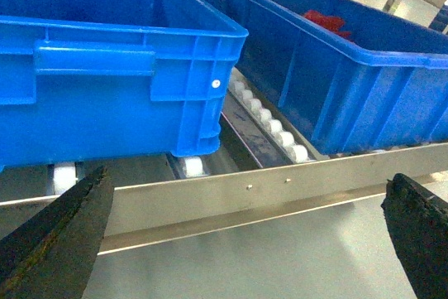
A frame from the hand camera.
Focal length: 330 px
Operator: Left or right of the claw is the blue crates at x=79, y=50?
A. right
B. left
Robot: B.
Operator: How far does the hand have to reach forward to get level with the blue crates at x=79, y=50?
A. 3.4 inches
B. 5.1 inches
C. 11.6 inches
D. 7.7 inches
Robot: D.
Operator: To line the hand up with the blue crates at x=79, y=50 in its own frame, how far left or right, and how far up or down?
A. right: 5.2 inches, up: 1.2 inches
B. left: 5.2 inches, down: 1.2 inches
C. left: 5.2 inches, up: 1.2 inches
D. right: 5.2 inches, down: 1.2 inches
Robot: B.
